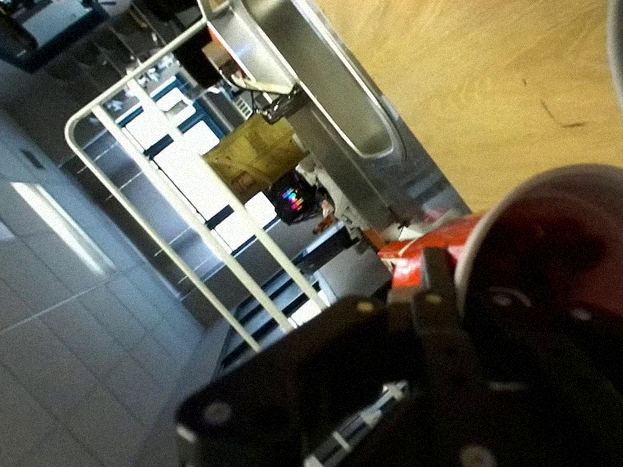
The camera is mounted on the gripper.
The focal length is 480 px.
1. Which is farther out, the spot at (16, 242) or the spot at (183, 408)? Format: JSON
{"value": "spot at (16, 242)"}
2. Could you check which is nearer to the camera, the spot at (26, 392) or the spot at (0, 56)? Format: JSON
{"value": "spot at (26, 392)"}
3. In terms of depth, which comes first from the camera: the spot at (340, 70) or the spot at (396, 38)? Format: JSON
{"value": "spot at (396, 38)"}
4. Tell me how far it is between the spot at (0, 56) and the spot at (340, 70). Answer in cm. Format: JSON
{"value_cm": 612.8}
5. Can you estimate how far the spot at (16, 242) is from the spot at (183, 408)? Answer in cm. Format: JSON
{"value_cm": 507.9}
